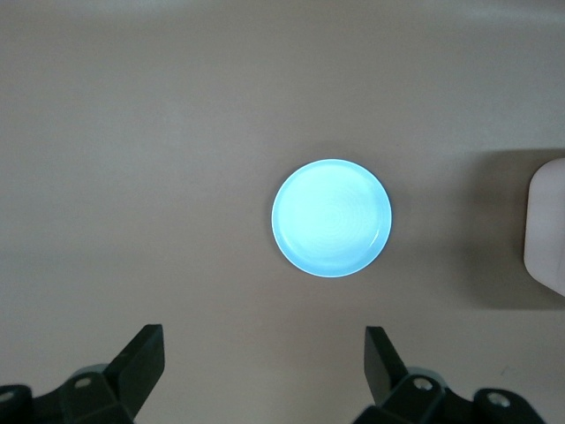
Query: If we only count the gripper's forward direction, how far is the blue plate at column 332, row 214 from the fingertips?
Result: ~38.0 centimetres
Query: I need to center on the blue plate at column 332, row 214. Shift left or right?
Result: right
